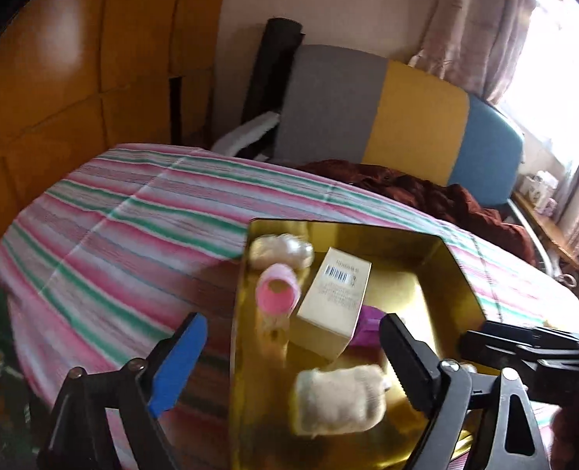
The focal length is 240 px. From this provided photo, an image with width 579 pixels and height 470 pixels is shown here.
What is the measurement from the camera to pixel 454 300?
10.11 inches

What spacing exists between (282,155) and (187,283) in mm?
843

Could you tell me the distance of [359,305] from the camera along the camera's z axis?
0.201 metres

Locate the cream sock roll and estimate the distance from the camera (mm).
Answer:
[338, 400], 139 mm

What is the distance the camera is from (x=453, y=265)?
0.270 metres

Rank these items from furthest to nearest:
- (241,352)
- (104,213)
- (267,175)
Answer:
(267,175) > (104,213) > (241,352)

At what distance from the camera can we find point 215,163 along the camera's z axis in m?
0.480

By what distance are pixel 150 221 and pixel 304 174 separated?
1.013 feet

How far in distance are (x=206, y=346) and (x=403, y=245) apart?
0.931 feet

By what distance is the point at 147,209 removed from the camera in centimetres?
34.1

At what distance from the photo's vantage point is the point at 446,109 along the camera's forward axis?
2.351 ft

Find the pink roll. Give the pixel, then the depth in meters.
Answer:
(275, 291), 0.190 meters

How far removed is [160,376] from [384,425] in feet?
0.684

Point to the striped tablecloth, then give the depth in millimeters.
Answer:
[137,225], 312 millimeters

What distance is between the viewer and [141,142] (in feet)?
2.596

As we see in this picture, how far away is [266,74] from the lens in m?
0.889

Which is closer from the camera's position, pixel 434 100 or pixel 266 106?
pixel 434 100

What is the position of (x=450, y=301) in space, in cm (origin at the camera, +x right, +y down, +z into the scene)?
(22.2, 8.9, 26.5)

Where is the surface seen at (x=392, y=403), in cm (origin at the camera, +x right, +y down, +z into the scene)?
(10.1, 16.3, 17.5)

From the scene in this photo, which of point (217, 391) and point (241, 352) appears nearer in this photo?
point (217, 391)

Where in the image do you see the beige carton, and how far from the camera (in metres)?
[333,301], 0.201 metres
